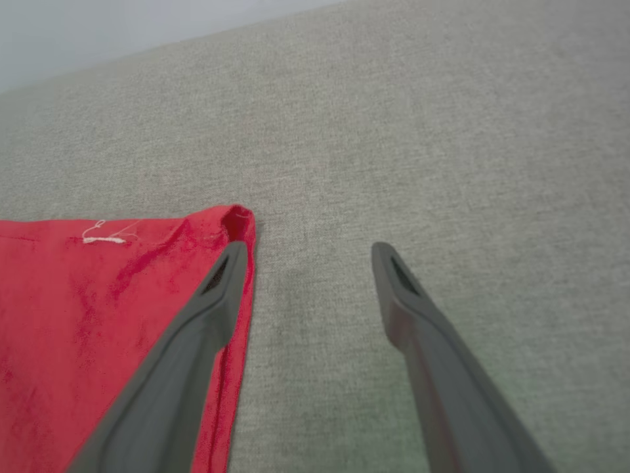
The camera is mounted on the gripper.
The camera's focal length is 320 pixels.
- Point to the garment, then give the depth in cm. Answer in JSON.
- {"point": [17, 316], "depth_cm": 15.6}
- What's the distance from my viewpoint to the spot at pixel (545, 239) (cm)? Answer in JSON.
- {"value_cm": 13.8}
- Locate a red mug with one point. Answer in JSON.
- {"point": null}
